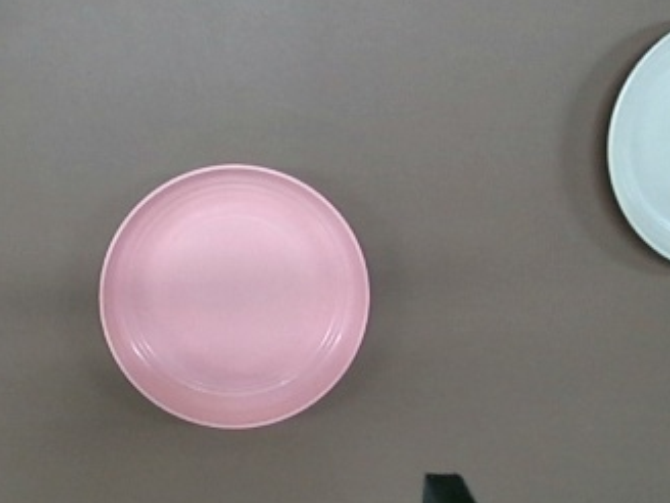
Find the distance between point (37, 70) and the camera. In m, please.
0.551
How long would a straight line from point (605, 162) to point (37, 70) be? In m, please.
0.433
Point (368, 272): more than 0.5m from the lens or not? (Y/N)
Y
